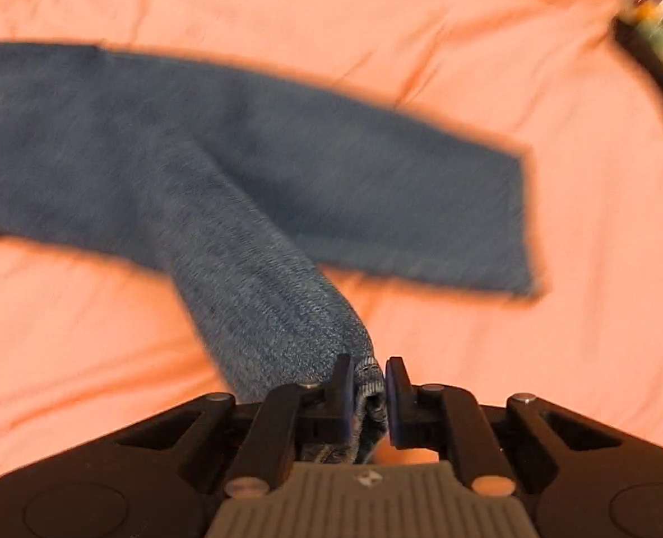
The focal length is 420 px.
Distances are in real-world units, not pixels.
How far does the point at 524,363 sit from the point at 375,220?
16.4 cm

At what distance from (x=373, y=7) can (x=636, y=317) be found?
0.473 m

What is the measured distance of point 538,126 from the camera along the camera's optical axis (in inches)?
15.74

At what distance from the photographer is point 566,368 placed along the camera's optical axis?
297 millimetres

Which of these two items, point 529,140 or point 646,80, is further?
point 646,80

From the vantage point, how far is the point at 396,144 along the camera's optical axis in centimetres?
35.7

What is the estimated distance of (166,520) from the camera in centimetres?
4.8

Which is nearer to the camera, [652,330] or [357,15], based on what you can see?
[652,330]

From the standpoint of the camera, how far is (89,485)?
5.3cm

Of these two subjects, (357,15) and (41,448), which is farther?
(357,15)

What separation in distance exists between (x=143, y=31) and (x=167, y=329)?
37.2cm

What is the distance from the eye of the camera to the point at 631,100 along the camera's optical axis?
46.2 centimetres

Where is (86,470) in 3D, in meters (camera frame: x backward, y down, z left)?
(-0.056, 0.034, 0.043)

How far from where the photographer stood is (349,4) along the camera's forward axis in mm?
452

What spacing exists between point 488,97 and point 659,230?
25.7 cm

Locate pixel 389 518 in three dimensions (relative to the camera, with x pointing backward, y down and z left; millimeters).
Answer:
(-49, 34, -7)

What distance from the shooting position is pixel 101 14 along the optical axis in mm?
419

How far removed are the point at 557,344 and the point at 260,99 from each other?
337 millimetres

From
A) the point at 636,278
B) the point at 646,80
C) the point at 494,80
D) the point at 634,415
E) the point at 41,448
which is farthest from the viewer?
the point at 646,80

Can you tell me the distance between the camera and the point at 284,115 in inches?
13.89

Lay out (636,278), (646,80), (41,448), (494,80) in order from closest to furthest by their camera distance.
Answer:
(41,448) < (636,278) < (494,80) < (646,80)

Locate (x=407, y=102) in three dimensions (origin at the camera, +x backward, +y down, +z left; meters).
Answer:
(-0.384, -0.165, -0.072)

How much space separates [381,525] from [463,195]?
0.330 meters
